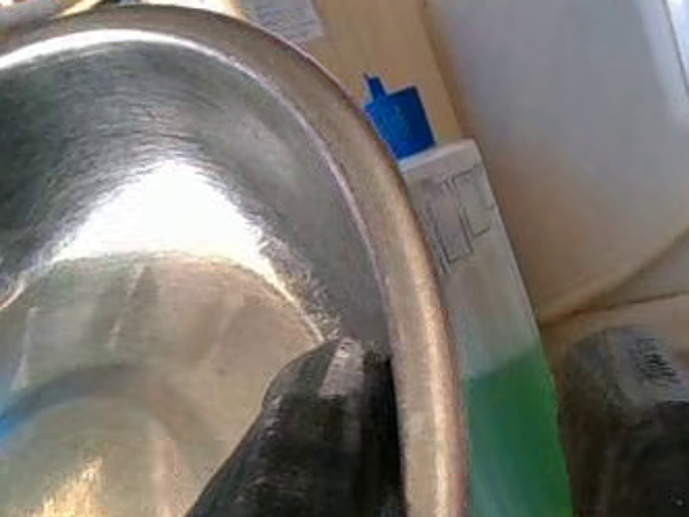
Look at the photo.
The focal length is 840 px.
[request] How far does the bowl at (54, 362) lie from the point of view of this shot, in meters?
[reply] approximately 0.168 m
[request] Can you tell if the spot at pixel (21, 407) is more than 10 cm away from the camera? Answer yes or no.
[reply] yes
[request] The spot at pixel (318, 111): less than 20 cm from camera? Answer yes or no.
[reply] yes
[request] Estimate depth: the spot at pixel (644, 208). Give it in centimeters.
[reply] approximately 45.7 cm
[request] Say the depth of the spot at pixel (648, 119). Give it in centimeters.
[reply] approximately 44.2 cm
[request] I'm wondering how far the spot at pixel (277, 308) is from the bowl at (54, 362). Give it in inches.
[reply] approximately 2.2 in
